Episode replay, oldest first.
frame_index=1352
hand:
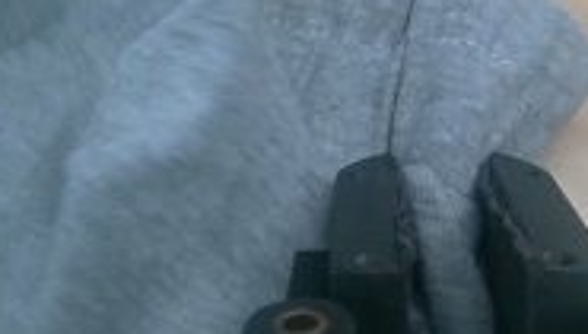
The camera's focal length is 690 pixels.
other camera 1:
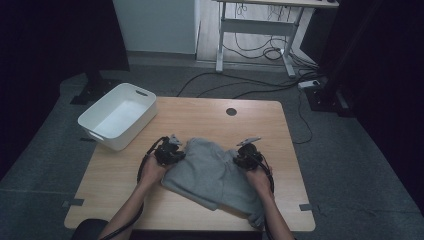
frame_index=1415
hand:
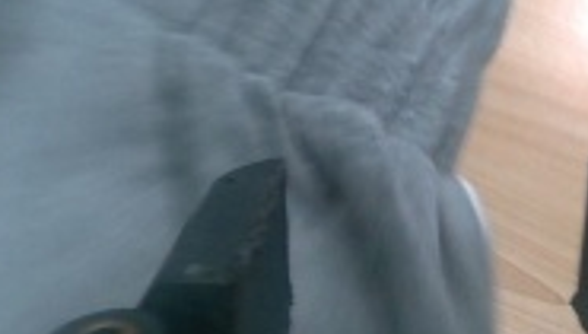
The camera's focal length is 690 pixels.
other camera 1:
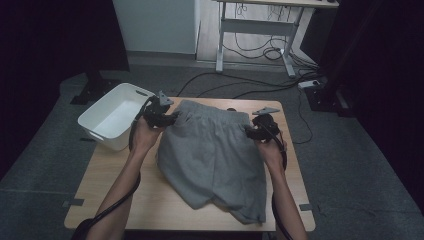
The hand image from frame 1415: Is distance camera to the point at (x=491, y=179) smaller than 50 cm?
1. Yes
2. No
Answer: 1
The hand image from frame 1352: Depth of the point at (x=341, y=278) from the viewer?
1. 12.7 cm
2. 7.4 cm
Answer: 2
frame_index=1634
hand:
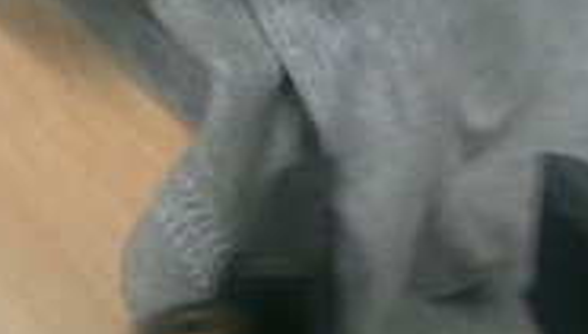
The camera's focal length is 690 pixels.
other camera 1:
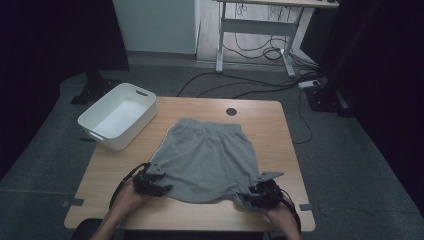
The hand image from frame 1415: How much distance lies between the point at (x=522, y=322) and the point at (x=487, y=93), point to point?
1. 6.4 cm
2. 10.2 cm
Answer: 2
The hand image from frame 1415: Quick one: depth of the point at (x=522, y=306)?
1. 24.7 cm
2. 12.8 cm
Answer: 1
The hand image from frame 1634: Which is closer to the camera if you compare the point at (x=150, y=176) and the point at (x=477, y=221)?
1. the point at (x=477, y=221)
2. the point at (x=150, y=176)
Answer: 1
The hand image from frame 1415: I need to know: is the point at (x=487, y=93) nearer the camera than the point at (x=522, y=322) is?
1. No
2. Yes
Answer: 1
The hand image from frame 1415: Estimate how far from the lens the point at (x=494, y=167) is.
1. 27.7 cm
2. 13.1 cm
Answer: 1
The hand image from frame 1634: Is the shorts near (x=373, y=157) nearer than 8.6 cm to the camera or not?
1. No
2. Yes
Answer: 1
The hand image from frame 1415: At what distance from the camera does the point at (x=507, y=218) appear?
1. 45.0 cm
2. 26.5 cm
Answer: 2
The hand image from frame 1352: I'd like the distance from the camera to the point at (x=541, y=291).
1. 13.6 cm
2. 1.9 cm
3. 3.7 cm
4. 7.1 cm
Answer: 4
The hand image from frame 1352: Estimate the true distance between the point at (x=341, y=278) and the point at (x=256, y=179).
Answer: 3.1 cm
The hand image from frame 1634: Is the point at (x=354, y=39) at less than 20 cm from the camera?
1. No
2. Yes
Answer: 2
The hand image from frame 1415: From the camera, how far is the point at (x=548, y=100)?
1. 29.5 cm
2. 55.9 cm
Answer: 1
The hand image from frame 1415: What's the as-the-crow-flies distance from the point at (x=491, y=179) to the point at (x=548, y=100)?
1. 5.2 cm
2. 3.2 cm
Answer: 1
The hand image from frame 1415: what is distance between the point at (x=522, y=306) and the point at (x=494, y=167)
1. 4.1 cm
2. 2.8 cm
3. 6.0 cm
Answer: 3
